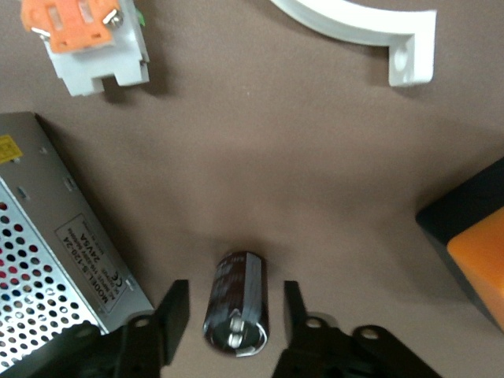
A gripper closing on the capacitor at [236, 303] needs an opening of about 2.7 centimeters.
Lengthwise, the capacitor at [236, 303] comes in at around 5.2 centimeters.
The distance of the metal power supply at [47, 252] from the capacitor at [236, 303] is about 8.3 centimeters.
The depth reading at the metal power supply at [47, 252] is 12.8 centimeters.
